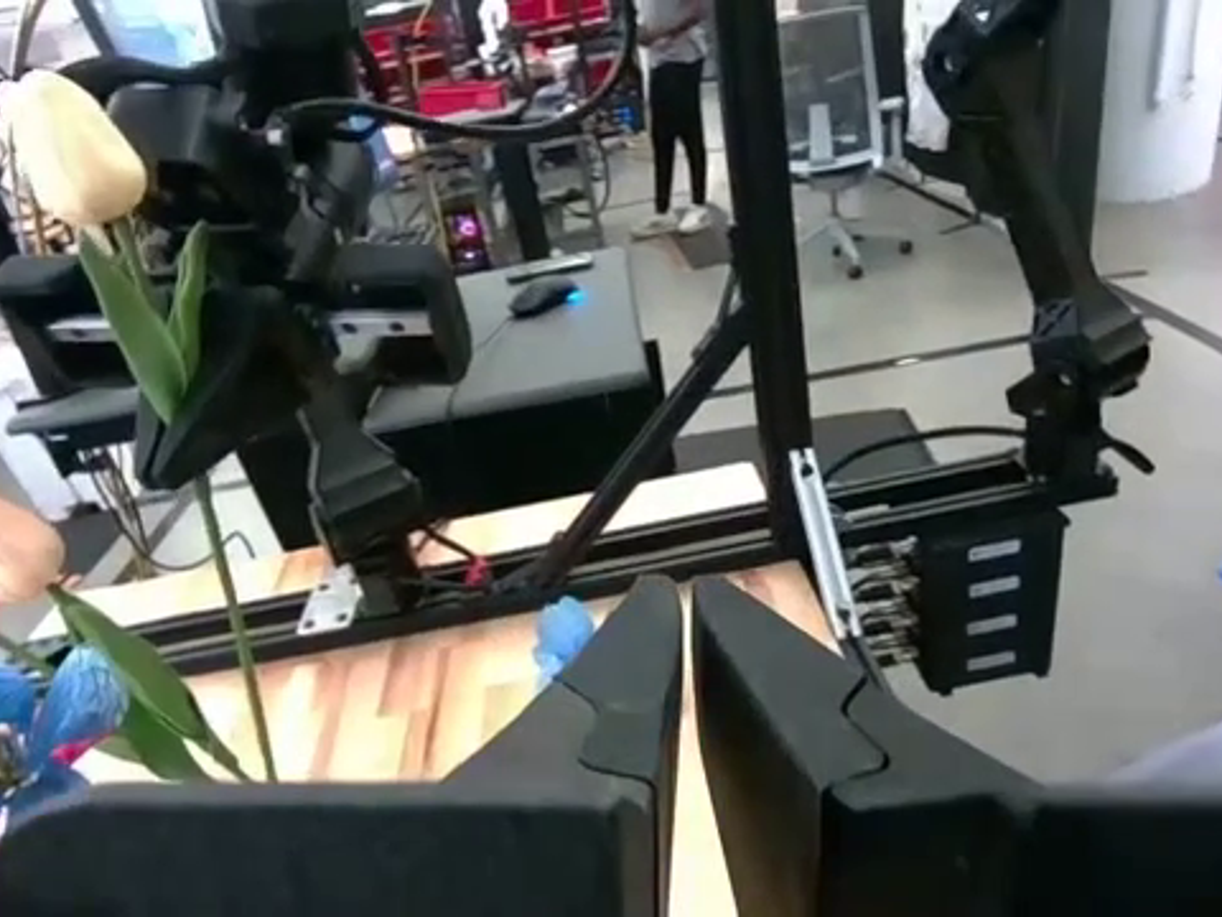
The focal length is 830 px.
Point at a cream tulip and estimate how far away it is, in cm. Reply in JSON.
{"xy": [80, 164], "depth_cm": 25.3}
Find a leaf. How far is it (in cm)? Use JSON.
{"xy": [148, 347], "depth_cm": 28.6}
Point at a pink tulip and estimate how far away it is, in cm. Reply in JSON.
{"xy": [1, 546], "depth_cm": 29.3}
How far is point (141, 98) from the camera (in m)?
0.294
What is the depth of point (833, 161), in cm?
380.1
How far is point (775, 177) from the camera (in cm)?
56.3
